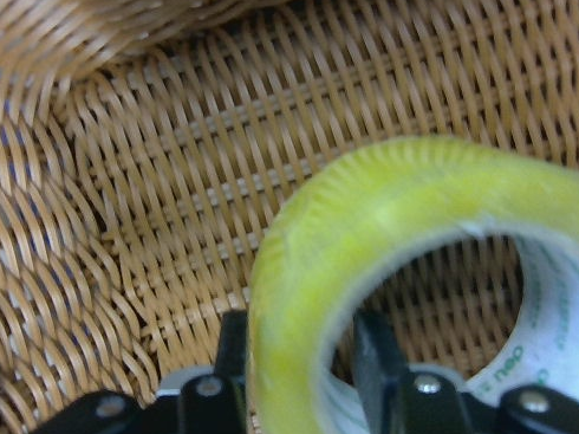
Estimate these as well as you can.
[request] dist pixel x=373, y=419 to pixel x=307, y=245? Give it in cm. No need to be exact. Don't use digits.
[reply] four centimetres
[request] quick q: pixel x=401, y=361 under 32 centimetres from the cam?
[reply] yes
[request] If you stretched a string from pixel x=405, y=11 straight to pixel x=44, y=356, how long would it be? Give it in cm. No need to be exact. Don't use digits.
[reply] fifteen centimetres
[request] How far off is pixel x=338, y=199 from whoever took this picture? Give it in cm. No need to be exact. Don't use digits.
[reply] fifteen centimetres
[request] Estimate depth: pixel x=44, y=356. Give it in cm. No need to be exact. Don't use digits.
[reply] sixteen centimetres
